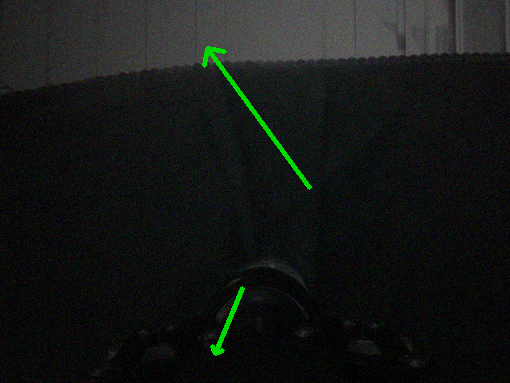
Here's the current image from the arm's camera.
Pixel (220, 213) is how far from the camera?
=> 369 millimetres.
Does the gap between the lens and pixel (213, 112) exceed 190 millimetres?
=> Yes.
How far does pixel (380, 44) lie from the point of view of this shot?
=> 370 millimetres.
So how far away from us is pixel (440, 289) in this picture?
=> 360 millimetres.
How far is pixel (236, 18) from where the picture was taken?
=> 375 millimetres.
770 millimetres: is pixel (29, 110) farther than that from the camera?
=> No.
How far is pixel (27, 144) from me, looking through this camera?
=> 374 millimetres.
